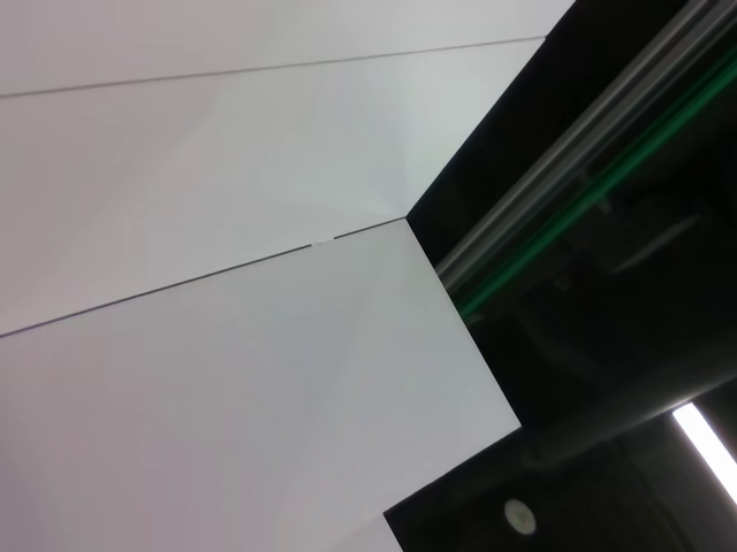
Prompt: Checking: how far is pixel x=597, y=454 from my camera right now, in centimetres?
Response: 302.9 centimetres, roughly.

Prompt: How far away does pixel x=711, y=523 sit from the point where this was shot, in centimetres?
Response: 268.6 centimetres from the camera.

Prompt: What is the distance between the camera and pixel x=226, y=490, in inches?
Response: Maybe 32.2 inches.

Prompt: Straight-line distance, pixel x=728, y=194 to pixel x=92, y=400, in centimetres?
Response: That's roughly 218.4 centimetres.

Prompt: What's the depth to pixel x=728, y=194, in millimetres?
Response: Around 2317 millimetres.

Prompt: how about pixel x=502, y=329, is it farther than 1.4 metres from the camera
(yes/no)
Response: yes

